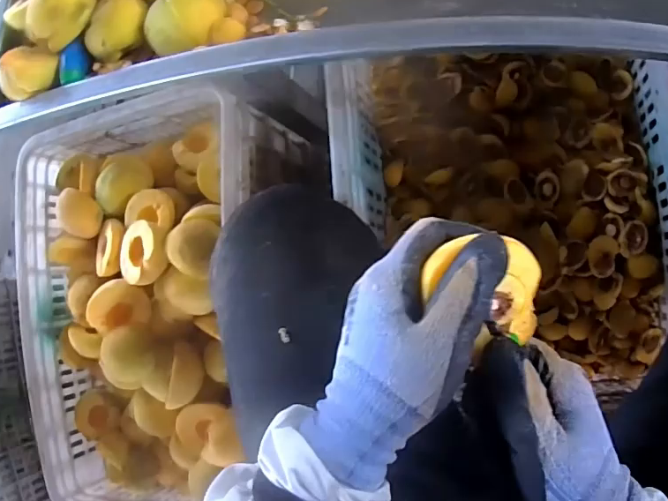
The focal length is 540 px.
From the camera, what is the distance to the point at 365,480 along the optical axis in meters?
0.25

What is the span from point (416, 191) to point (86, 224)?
420 millimetres

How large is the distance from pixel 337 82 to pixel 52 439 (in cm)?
59.0

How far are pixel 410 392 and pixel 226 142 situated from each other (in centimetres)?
40.4

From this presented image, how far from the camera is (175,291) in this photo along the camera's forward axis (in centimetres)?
57.0

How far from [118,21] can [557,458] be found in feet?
1.53

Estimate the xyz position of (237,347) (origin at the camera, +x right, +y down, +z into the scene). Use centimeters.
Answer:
(-7.9, 7.7, 43.1)

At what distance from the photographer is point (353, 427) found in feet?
0.81

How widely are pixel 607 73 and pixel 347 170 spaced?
1.103ft

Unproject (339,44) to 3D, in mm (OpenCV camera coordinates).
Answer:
(2, -140, 350)

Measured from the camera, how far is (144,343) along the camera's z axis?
597mm

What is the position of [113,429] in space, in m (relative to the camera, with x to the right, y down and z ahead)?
(-0.324, 0.247, 0.706)

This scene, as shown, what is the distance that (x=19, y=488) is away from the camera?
0.82m

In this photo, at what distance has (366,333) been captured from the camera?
25.7cm

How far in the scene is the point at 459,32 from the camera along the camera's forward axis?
0.32m

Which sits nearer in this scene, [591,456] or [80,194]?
[591,456]

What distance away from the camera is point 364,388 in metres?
0.25

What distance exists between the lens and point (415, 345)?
0.24m

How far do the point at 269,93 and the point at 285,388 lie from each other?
345 mm
